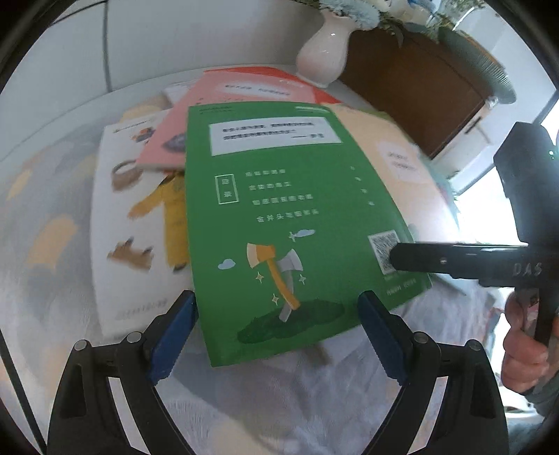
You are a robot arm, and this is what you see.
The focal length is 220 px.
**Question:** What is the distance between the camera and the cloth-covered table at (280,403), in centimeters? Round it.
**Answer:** Approximately 10 cm.

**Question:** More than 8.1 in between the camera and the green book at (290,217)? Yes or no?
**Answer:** No.

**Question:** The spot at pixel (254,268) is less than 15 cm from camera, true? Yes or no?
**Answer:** Yes.

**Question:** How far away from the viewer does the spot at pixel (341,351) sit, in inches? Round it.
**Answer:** Approximately 5 in.

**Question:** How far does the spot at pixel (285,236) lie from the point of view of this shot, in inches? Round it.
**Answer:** Approximately 5 in.

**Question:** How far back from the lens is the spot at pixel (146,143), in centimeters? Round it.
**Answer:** Approximately 16 cm.

